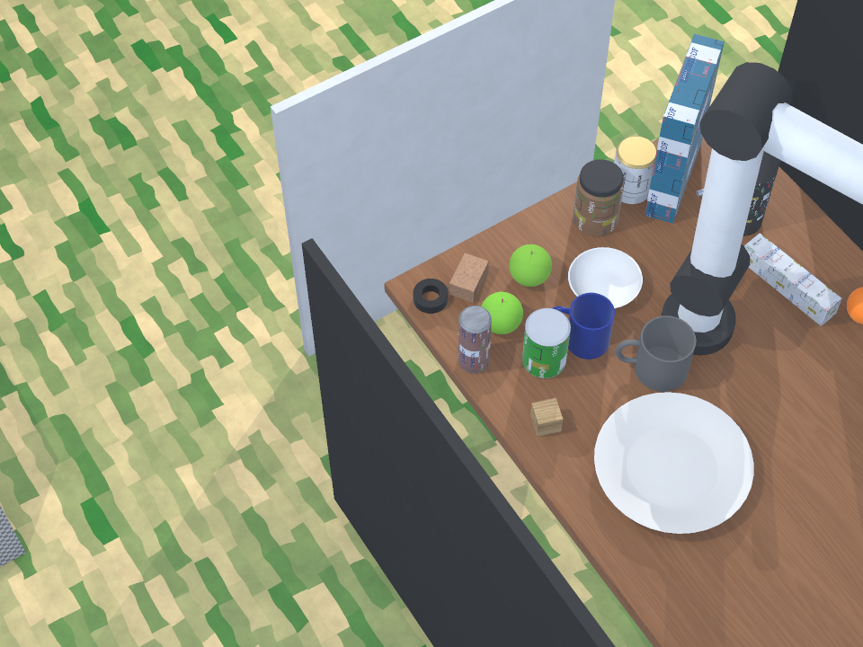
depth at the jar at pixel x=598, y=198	2.6 metres
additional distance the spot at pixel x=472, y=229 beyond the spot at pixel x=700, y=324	0.9 metres
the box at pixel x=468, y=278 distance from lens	2.6 metres
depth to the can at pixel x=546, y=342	2.4 metres
